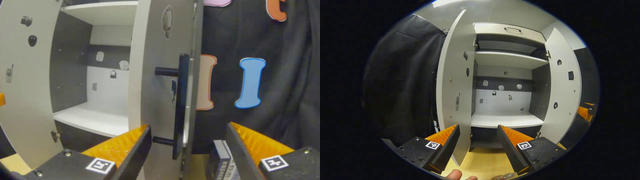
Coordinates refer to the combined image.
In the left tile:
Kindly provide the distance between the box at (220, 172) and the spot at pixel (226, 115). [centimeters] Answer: 39.0
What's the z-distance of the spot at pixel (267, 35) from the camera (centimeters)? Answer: 60.2
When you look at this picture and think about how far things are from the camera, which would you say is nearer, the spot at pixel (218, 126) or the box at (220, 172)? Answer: box at (220, 172)
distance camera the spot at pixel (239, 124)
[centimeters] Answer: 78.1
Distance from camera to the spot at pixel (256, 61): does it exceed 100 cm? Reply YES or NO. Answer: NO
